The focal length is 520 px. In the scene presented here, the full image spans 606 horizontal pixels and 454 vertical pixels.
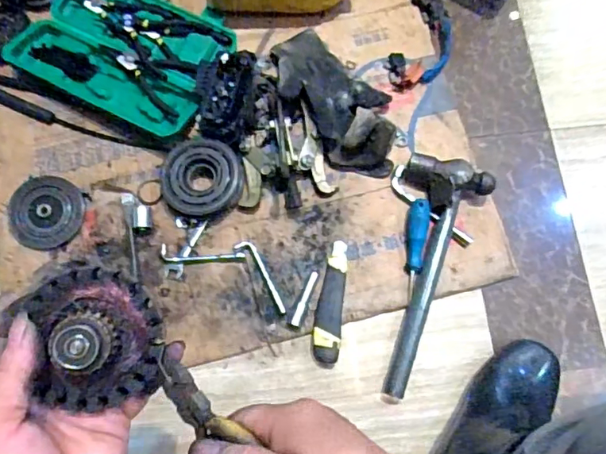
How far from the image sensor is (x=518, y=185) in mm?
765

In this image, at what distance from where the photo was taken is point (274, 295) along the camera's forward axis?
70.8cm

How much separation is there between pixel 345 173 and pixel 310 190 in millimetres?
57

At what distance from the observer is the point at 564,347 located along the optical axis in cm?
70.8

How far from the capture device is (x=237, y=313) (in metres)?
0.71

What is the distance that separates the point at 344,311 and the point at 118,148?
0.41 metres

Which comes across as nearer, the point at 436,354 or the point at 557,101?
the point at 436,354

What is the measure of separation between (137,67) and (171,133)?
0.403 ft

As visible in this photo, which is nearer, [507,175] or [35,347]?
[35,347]

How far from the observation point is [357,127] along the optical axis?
726 mm

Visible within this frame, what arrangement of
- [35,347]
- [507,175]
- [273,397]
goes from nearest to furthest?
[35,347] → [273,397] → [507,175]

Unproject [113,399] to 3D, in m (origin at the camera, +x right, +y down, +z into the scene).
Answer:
(-0.106, 0.097, 0.292)

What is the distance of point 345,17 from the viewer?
2.696ft

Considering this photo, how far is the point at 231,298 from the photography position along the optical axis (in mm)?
716

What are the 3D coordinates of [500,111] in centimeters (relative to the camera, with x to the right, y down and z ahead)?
(30.2, -17.7, 79.2)

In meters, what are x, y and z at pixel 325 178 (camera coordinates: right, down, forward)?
(0.032, -0.068, 0.739)

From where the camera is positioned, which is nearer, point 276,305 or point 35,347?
point 35,347

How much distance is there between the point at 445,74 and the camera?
814 mm

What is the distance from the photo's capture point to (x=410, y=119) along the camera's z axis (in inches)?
30.65

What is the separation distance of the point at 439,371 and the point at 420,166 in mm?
285

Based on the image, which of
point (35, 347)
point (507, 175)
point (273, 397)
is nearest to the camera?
point (35, 347)

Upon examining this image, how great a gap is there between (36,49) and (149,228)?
0.33m

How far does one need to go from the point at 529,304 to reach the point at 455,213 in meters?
0.17
